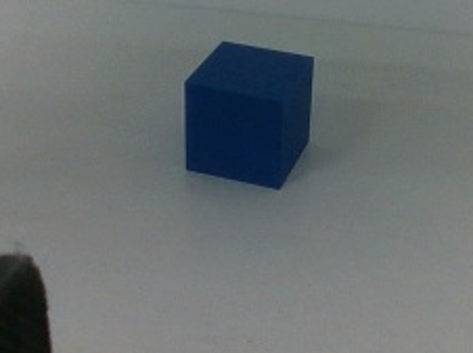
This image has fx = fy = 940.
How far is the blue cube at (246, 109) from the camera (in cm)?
48.0
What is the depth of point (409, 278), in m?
0.41
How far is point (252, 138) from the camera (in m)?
0.45
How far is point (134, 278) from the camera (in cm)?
39.8
